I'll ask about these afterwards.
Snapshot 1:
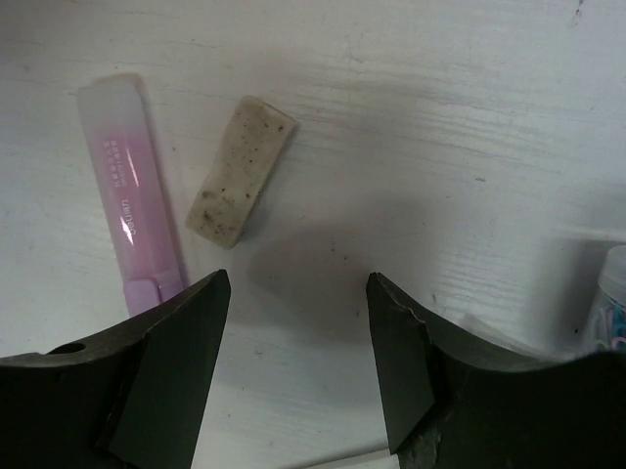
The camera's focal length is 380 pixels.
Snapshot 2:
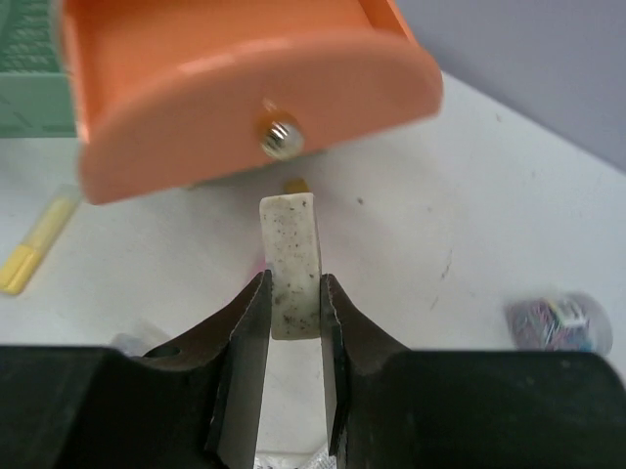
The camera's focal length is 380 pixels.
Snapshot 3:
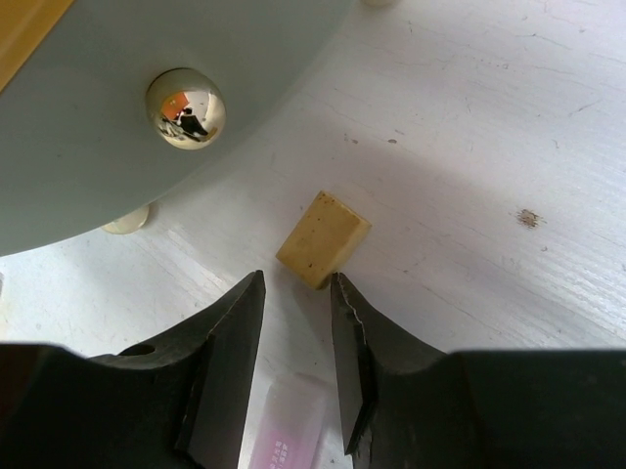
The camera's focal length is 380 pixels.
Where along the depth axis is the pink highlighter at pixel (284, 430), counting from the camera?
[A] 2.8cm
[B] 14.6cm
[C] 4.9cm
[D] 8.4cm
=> B
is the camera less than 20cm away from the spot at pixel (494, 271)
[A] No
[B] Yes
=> B
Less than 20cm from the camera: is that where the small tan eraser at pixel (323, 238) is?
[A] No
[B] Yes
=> B
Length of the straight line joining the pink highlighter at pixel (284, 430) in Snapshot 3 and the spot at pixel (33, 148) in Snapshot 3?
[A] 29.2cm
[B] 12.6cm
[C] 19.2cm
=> B
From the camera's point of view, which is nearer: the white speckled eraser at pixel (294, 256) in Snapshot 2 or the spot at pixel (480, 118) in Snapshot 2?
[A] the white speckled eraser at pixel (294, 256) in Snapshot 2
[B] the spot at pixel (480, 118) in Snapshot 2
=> A
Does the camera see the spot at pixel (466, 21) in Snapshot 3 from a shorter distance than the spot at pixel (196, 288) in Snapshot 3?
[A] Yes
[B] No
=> A
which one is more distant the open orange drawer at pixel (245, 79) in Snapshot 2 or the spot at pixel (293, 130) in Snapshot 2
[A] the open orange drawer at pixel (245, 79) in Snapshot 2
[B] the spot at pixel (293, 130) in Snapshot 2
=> B
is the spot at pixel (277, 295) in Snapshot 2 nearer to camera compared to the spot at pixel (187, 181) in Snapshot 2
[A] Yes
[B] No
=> A
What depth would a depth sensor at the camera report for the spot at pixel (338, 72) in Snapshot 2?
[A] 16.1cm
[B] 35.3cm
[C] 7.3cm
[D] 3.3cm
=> A
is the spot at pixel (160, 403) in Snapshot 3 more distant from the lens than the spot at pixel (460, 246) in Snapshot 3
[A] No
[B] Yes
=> A
